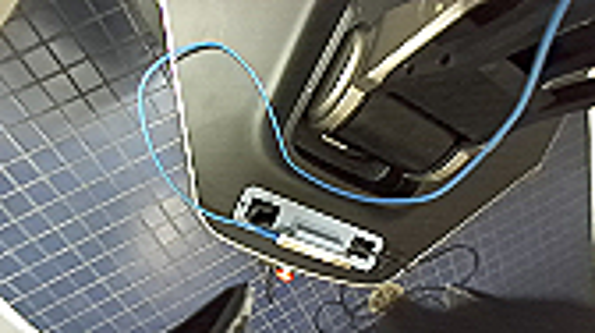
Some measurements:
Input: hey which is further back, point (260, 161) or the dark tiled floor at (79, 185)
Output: The dark tiled floor at (79, 185)
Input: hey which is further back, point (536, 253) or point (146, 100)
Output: Point (536, 253)
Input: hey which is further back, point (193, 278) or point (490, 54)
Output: Point (193, 278)
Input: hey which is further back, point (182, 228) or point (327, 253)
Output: Point (182, 228)
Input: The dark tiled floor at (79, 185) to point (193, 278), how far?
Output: ~0.339 metres
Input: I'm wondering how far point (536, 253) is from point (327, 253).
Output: ~1.062 metres
